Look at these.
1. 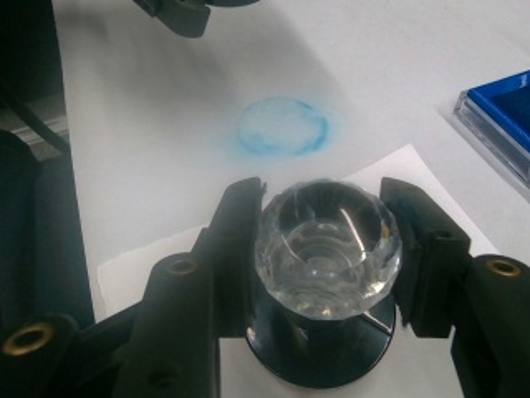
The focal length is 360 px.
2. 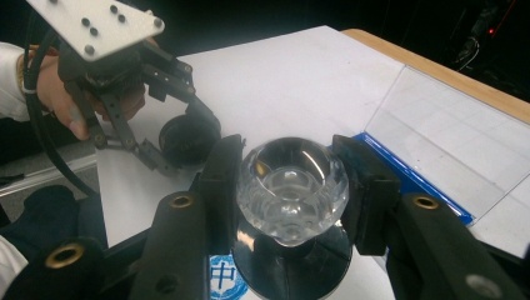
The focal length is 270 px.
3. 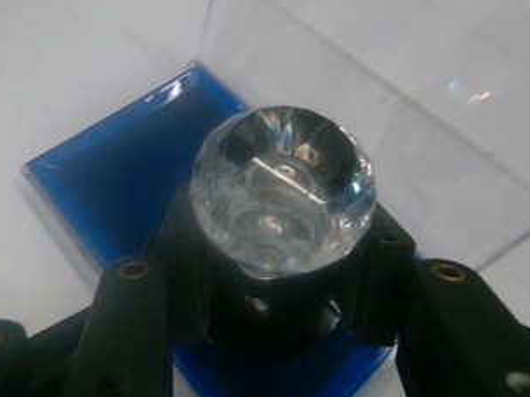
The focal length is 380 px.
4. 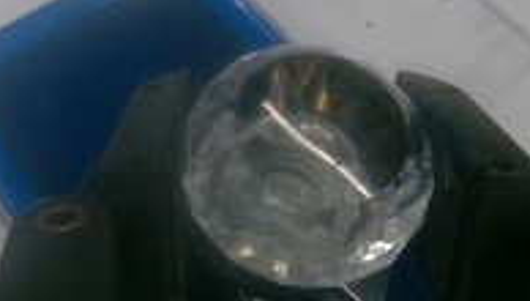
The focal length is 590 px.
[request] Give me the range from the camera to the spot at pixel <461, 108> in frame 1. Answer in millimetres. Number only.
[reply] 184
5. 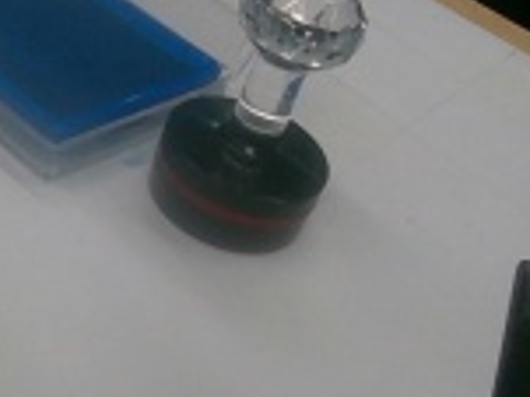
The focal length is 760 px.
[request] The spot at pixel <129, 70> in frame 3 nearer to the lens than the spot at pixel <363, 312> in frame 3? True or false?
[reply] false
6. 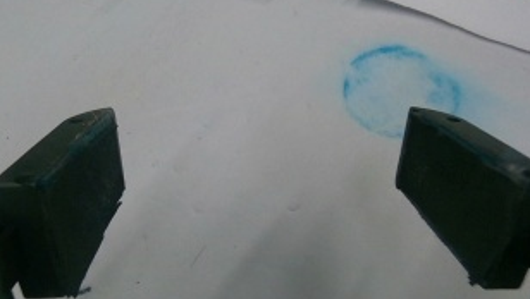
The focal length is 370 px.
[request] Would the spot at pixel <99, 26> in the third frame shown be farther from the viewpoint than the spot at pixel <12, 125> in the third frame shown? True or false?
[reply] true
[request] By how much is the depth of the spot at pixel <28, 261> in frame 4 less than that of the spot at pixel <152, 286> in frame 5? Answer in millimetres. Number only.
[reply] 143
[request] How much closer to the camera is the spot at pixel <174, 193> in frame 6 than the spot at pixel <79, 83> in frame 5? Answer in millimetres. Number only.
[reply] 100
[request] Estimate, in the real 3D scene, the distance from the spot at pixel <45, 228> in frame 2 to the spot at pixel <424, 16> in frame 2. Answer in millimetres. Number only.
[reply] 1560
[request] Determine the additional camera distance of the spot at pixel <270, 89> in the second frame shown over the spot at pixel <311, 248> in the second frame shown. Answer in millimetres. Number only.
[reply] 320
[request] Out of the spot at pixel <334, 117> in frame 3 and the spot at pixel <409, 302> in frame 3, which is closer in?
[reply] spot at pixel <409, 302> in frame 3
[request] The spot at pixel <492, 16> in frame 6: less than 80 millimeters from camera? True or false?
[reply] false
